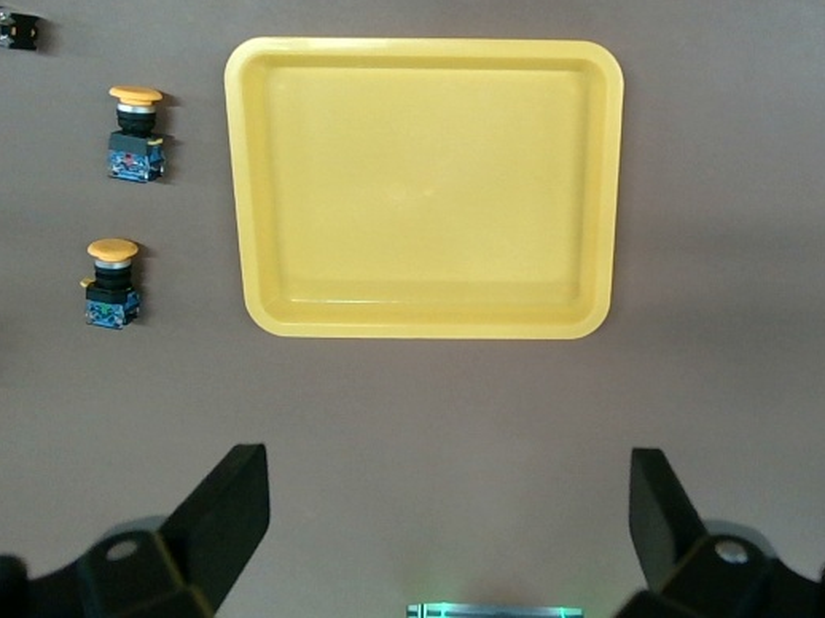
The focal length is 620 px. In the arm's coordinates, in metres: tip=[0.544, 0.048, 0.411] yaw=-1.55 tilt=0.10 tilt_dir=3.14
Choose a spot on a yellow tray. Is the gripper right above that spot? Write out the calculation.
Yellow tray: at (427, 180)
Where the gripper would land: (482, 206)
Error right in the picture ≈ -0.049 m
Error up in the picture ≈ 0.024 m
Picture right, in the arm's axes = (cos(yaw), sin(yaw)) = (cos(-1.55), sin(-1.55)) = (0.021, -1.000)
Picture up, in the arm's axes = (-sin(yaw), cos(yaw)) = (1.000, 0.021)
Move = error right · picture right + error up · picture up = -0.049 · (0.021, -1.000) + 0.024 · (1.000, 0.021) = (0.023, 0.050) m
Goal = tip + move = (0.544, 0.048) + (0.023, 0.050) = (0.567, 0.098) m
Length of the move = √(0.023² + 0.050²) = 0.055 m
Lined up (within 0.02 m)? 0.055 ≥ 0.02, so no
